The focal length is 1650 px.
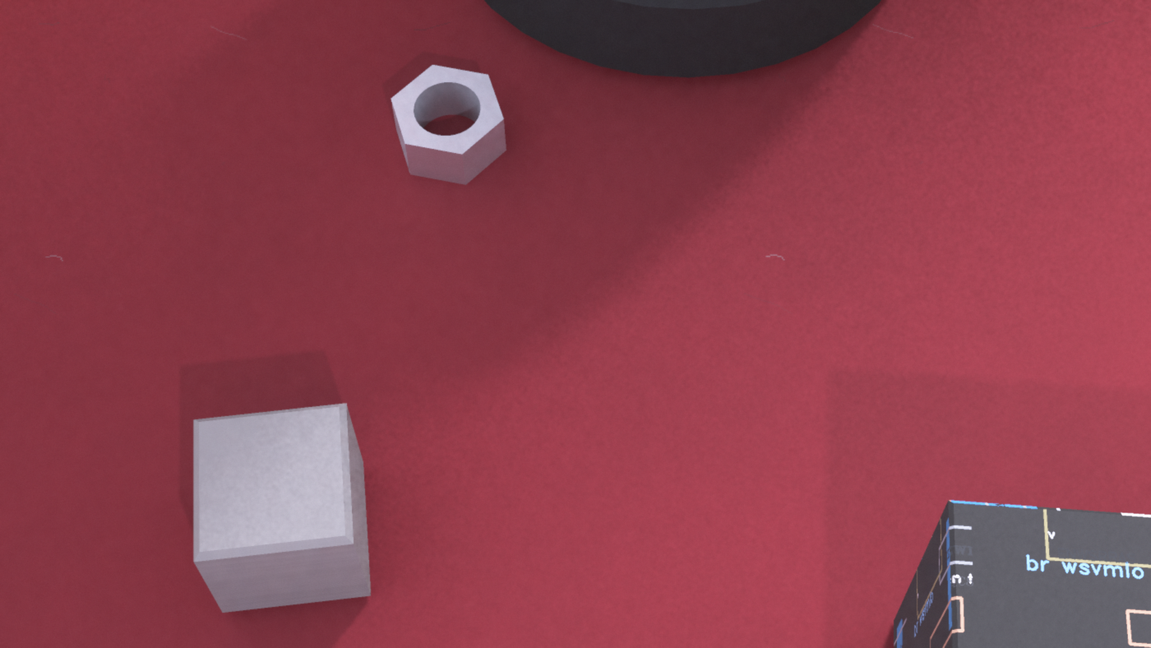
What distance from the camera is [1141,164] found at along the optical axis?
423mm

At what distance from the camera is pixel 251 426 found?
0.35 meters

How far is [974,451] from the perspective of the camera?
15.07 inches

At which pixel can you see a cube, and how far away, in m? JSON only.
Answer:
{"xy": [280, 508], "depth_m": 0.342}

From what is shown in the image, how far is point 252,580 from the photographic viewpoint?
1.148 ft

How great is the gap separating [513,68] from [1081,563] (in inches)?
8.30

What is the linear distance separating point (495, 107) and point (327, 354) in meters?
0.08

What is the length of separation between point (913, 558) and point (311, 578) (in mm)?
133

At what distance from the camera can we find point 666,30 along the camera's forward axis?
418mm

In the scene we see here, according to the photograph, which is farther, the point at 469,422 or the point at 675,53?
the point at 675,53

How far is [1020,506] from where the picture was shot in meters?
0.30

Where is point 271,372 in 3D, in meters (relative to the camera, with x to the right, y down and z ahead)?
(-0.073, 0.012, 0.395)

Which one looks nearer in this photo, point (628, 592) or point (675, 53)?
point (628, 592)

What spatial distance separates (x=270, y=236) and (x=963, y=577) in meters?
0.20

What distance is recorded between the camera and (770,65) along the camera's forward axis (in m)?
0.43

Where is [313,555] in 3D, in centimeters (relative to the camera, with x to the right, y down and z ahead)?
(-5.4, 4.8, 34.2)

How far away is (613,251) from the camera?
411 mm
